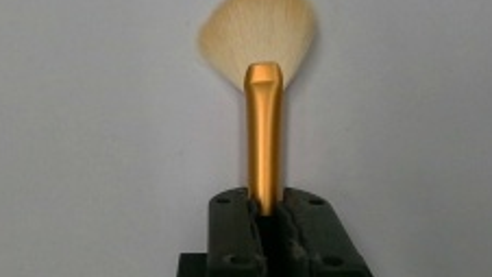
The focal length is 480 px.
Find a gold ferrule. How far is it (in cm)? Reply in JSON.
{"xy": [264, 88], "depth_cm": 9.1}
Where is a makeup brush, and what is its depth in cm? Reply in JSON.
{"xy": [257, 29], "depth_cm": 9.4}
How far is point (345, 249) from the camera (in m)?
0.074
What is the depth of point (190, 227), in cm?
11.2
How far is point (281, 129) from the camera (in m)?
0.108
